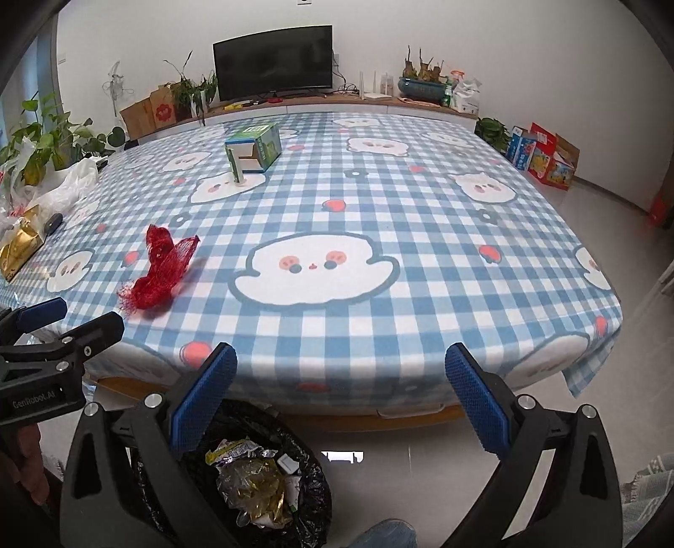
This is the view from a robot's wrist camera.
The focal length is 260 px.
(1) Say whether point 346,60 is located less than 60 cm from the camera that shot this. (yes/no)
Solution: no
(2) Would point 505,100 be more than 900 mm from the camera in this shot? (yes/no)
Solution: yes
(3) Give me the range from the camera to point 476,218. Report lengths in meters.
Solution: 0.249 m
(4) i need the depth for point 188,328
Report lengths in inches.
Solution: 6.2 in
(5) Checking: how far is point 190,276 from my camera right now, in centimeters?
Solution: 18.9 cm
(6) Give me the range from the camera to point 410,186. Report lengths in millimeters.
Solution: 285 mm
